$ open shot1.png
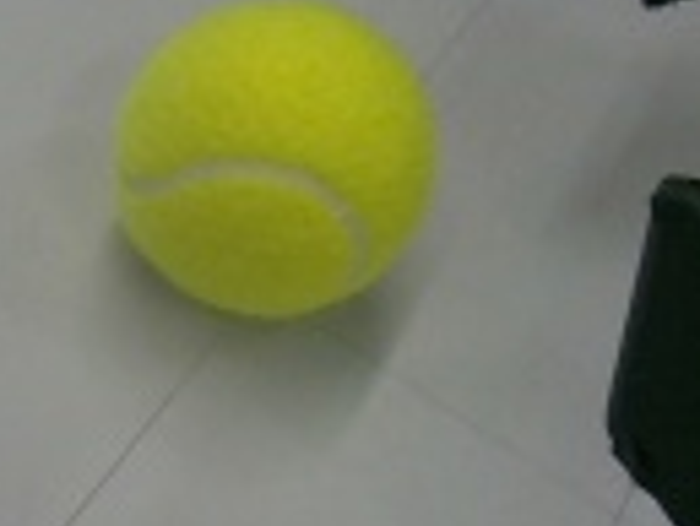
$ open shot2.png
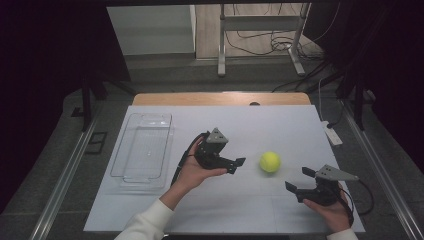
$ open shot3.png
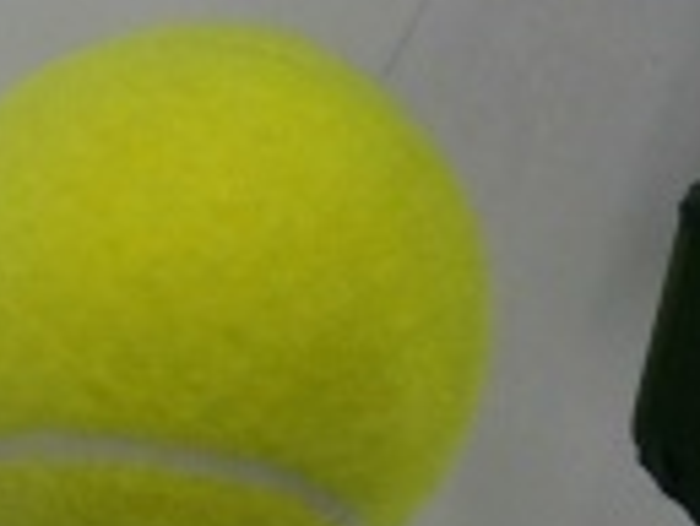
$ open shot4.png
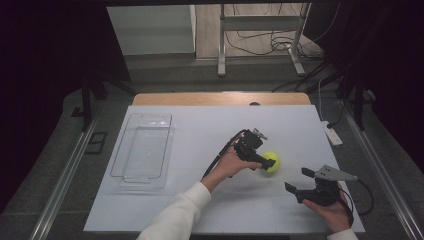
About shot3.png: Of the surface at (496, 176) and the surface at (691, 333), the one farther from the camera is the surface at (496, 176).
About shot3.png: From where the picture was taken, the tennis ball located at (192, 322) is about 10.5 cm away.
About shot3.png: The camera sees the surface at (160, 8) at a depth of 19.9 cm.
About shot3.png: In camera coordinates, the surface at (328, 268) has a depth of 11.0 cm.
